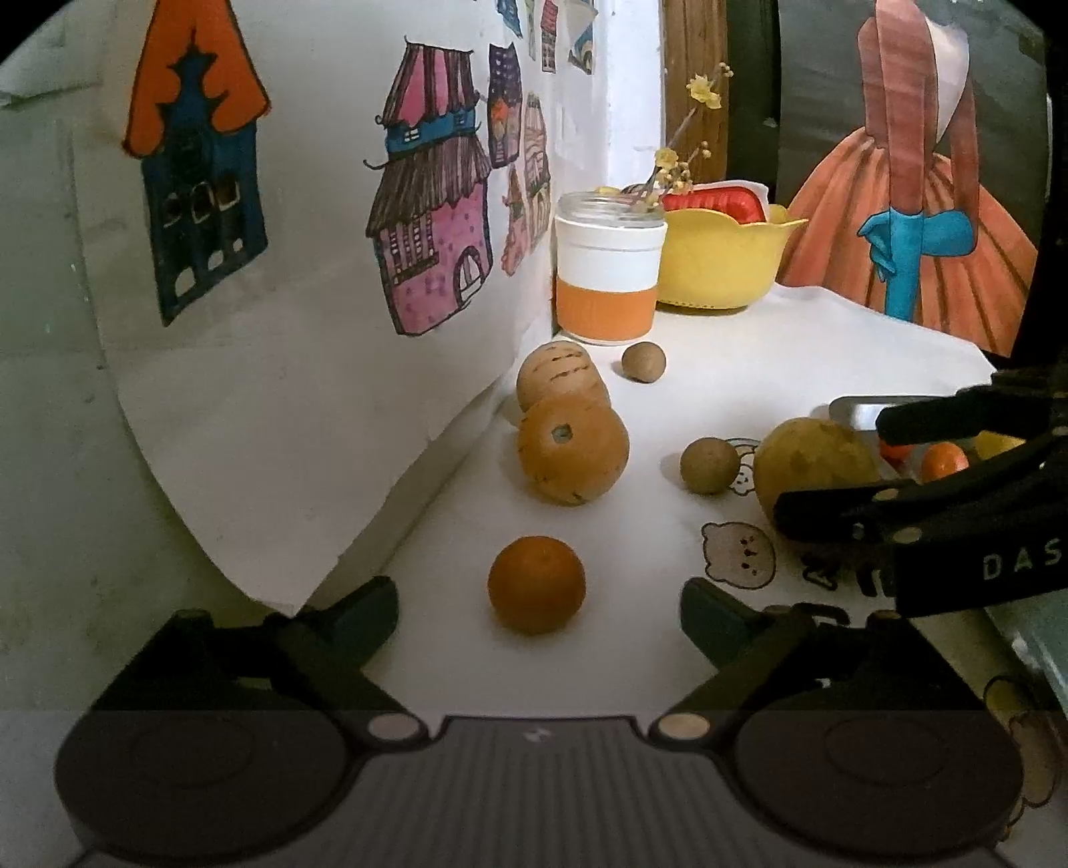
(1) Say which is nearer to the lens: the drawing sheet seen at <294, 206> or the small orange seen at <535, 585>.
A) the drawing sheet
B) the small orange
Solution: A
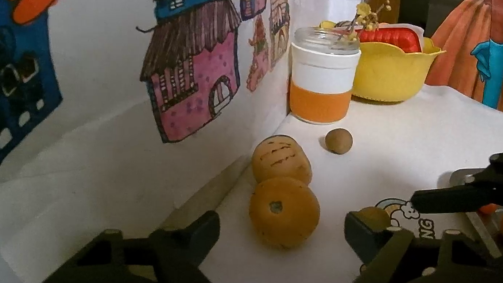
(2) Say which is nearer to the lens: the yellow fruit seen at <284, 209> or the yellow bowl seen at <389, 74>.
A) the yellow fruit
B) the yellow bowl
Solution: A
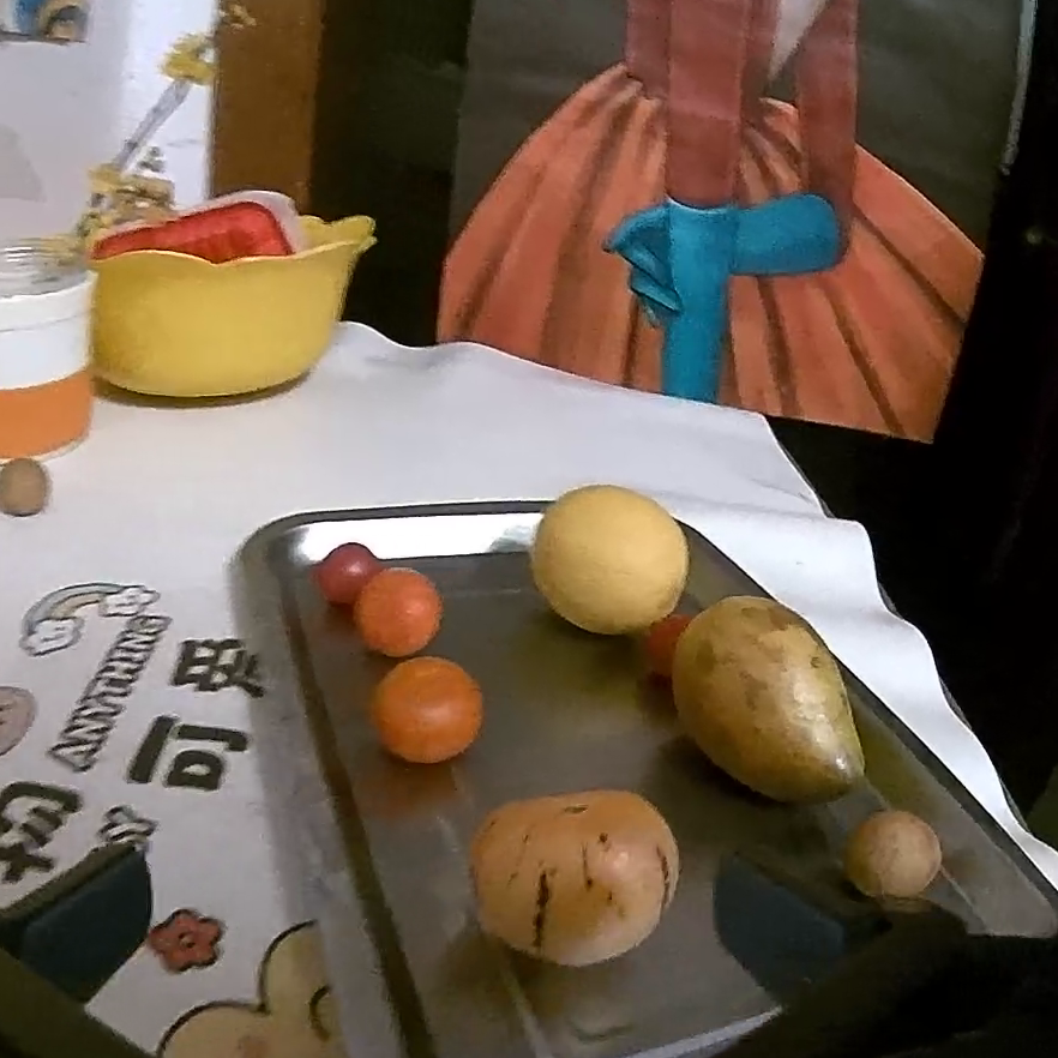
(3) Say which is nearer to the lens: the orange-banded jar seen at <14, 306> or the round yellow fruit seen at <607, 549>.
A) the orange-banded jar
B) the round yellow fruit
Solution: B
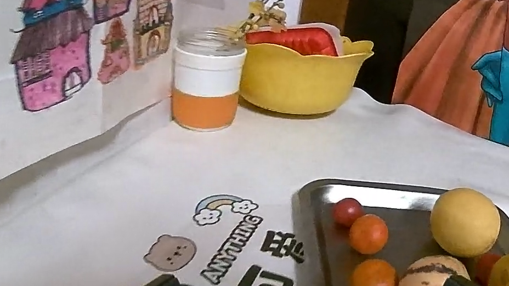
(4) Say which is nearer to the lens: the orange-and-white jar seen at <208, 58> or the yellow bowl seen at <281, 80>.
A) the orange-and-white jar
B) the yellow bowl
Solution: A
